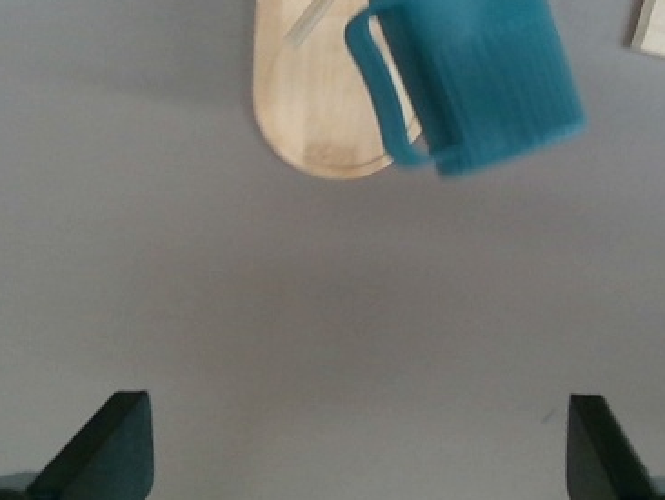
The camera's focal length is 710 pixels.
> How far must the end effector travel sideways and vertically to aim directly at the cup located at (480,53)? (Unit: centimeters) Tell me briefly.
Just 4.3cm right and 9.9cm up.
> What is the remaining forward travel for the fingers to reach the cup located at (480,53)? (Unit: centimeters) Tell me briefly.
Around 14.8cm forward.
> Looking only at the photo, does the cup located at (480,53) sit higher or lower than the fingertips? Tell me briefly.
In the photo, the cup located at (480,53) appears higher than the fingertips.
